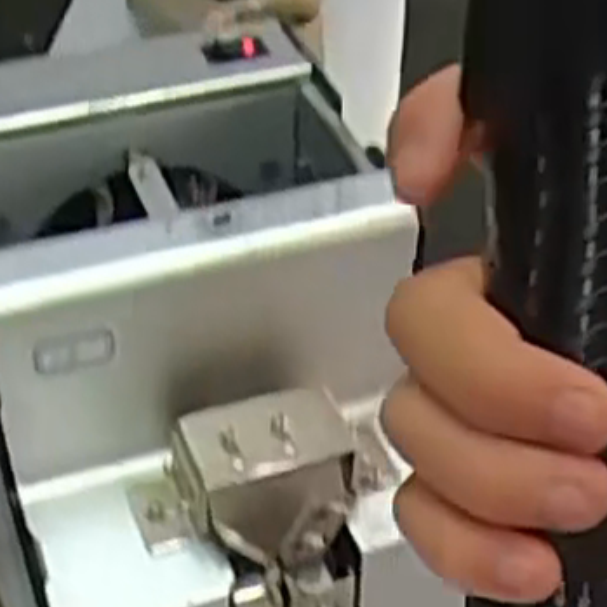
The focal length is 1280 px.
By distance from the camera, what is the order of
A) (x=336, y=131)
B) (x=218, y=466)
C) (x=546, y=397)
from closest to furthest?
(x=546, y=397), (x=218, y=466), (x=336, y=131)

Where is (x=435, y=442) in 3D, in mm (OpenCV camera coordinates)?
(26, 27, 250)

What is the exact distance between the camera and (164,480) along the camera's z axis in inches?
14.01

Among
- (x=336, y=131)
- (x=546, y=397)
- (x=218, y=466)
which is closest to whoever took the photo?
(x=546, y=397)

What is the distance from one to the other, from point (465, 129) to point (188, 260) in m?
0.096

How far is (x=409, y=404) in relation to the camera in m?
0.259

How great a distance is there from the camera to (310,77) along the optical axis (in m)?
0.410

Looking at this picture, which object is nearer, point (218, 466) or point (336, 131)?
point (218, 466)

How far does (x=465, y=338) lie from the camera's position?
0.247 metres

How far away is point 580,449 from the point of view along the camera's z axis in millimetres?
235

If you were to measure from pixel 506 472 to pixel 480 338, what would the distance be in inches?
1.04

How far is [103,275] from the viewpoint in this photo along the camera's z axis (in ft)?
1.093

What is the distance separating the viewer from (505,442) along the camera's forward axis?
23.8 centimetres

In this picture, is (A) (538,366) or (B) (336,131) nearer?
(A) (538,366)

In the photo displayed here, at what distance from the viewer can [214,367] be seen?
0.365 meters

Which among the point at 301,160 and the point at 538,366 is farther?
the point at 301,160

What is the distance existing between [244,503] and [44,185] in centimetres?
13.2

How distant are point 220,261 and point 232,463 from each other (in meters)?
0.054

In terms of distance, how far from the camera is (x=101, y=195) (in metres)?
0.414

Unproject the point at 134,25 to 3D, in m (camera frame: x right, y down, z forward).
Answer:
(-0.097, -0.160, 0.751)

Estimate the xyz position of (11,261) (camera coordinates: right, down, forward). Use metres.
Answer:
(-0.075, -0.011, 0.331)

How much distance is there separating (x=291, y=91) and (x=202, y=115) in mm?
29

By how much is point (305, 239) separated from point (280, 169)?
86mm
